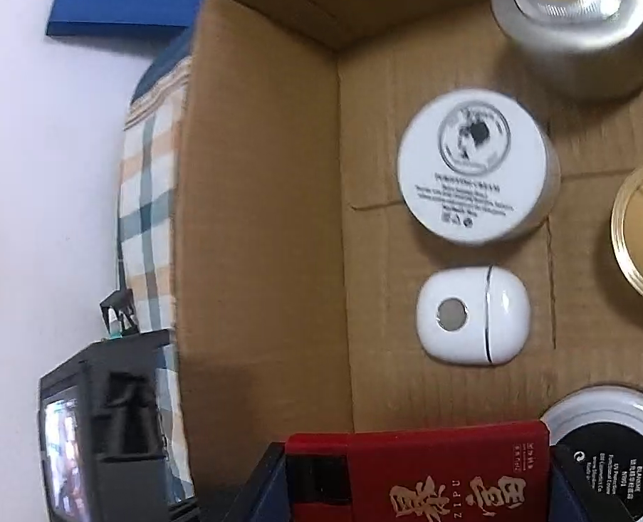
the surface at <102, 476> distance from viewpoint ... 10.6 centimeters
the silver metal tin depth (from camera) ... 12.8 centimeters
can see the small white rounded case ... Yes
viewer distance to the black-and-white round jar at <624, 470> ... 12.5 centimeters
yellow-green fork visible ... No
